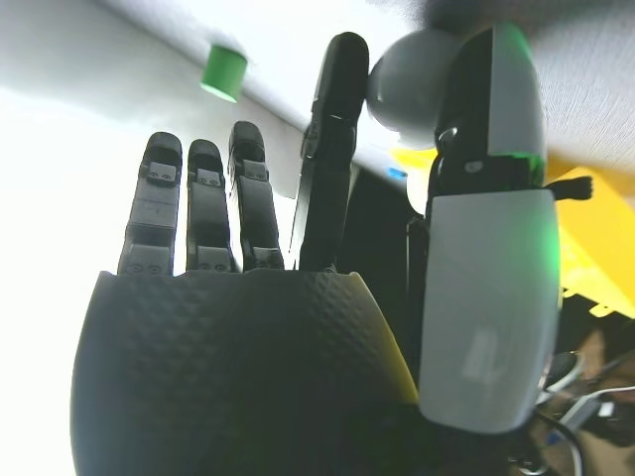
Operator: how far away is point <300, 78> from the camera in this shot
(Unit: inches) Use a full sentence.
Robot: From where the picture was taken, point <300, 78> is about 11.8 inches away.
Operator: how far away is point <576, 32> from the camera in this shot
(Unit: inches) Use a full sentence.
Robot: From where the picture was taken, point <576, 32> is about 4.5 inches away.
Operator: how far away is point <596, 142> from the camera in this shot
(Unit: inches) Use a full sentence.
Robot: From where the picture was taken, point <596, 142> is about 7.5 inches away.
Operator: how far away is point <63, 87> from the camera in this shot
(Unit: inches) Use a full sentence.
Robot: From where the picture was taken, point <63, 87> is about 12.3 inches away.
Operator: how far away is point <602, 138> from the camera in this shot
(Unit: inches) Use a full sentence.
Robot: From where the picture was taken, point <602, 138> is about 7.2 inches away.
